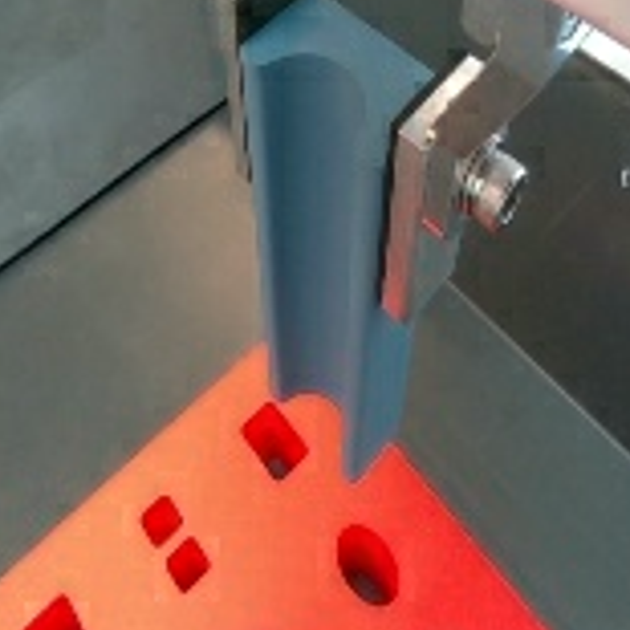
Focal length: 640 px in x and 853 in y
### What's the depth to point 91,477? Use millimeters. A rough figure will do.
About 400 millimetres from the camera.

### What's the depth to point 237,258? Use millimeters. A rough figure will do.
About 486 millimetres from the camera.

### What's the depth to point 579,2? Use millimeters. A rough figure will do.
About 73 millimetres from the camera.

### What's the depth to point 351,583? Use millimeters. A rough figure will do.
About 352 millimetres from the camera.

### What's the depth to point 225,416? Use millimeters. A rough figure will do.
About 363 millimetres from the camera.

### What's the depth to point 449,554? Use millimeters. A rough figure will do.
About 323 millimetres from the camera.

